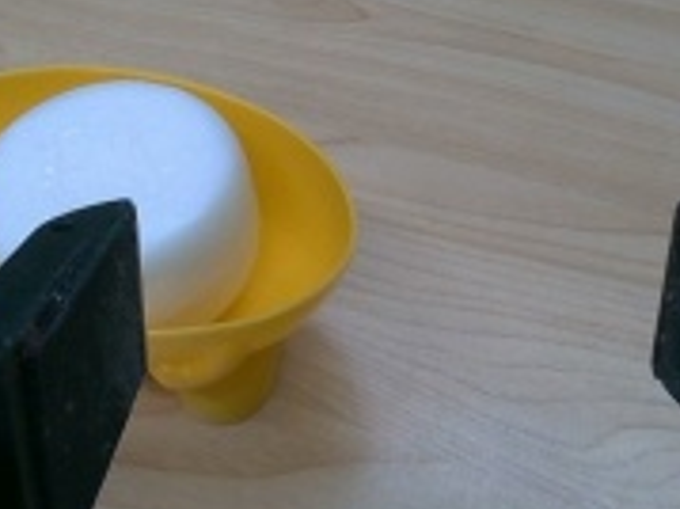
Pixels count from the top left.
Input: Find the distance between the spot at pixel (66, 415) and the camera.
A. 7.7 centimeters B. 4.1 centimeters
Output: A
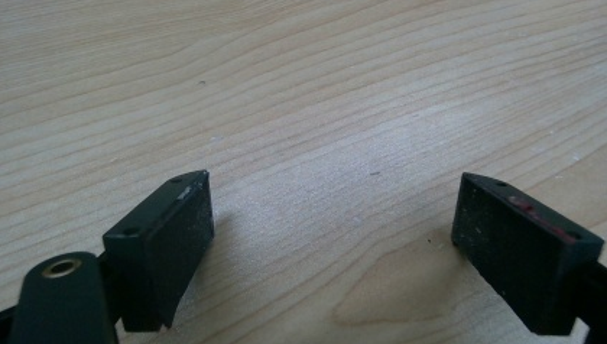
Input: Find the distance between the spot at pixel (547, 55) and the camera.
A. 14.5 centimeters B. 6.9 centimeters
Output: A
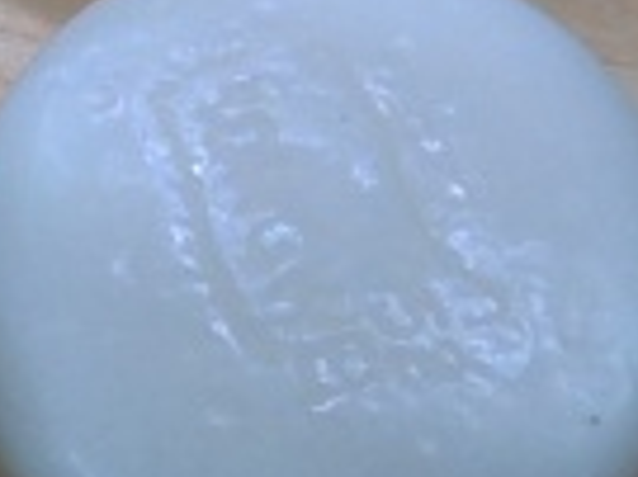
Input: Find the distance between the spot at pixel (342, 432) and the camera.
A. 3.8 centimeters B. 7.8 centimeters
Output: B
